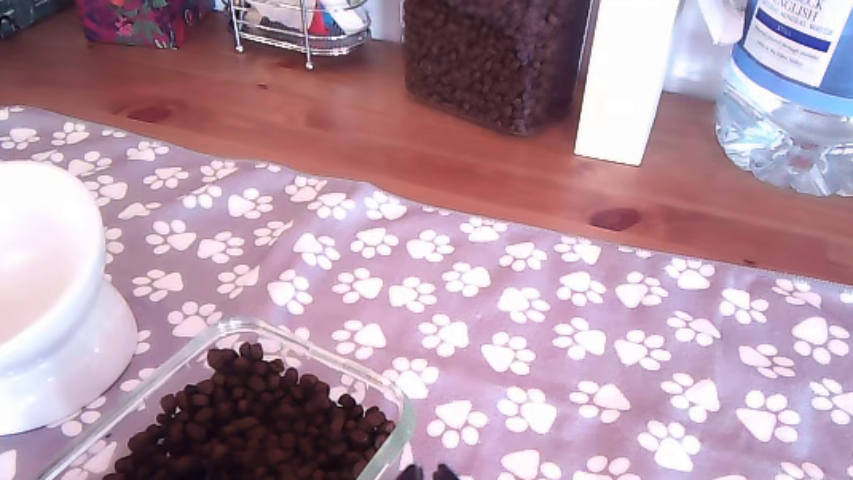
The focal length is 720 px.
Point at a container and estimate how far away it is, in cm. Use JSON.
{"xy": [495, 16], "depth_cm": 55.8}
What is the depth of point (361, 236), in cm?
50.9
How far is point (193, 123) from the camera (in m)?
0.62
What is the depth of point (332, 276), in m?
0.48
